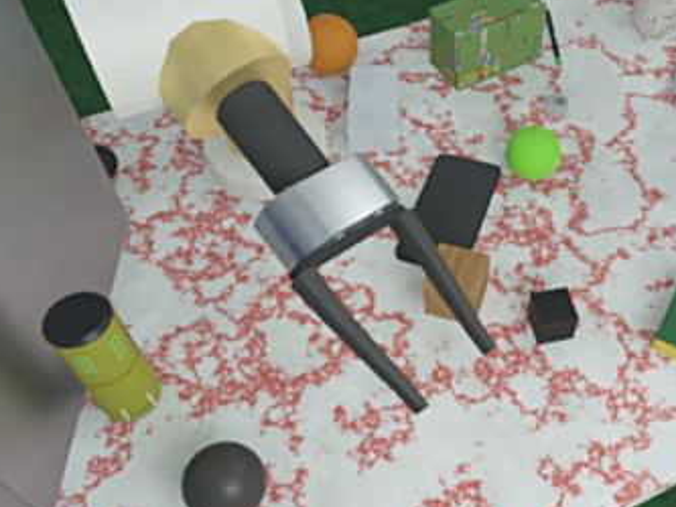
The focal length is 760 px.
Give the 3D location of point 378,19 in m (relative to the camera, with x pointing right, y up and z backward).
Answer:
(0.146, 0.796, -2.635)

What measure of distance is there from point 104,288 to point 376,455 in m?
0.32

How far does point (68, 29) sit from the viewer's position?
2.73 m

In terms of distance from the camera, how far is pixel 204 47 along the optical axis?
0.46 meters

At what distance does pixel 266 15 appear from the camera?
47.8 centimetres

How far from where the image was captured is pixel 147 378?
686 millimetres

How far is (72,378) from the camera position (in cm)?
70.9

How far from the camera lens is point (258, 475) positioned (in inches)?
24.02

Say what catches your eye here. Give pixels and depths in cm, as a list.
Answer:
- box [486, 33]: 89.6 cm
- phone [453, 201]: 82.1 cm
- block [374, 110]: 88.7 cm

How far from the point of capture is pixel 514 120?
2.960 feet

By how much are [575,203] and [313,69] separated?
0.37 m

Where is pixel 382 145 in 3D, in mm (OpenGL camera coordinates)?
(53, 125, -883)

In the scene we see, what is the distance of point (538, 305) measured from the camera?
69.1 centimetres
